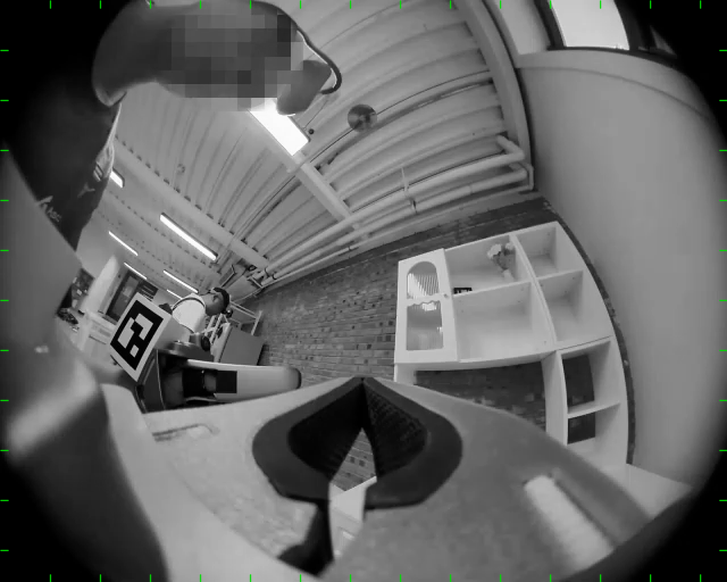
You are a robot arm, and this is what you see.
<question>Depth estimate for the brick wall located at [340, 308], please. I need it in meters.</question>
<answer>1.81</answer>
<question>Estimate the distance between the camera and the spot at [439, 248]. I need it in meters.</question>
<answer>1.46</answer>
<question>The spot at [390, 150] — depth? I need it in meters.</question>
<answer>1.39</answer>
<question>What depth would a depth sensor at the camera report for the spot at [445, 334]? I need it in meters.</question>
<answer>0.75</answer>
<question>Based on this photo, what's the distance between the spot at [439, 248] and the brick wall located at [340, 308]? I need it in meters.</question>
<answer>1.15</answer>
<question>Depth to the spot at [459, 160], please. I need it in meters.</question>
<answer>1.31</answer>
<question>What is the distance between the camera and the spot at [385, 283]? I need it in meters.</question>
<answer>1.61</answer>
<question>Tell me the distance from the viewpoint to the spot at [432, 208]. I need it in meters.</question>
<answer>1.47</answer>
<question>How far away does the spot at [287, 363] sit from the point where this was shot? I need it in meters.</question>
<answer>1.85</answer>
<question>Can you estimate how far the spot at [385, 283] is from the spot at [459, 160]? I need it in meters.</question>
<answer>1.43</answer>
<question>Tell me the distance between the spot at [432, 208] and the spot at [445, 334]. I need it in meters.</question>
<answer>1.24</answer>
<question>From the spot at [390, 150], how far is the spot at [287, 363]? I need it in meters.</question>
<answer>2.55</answer>
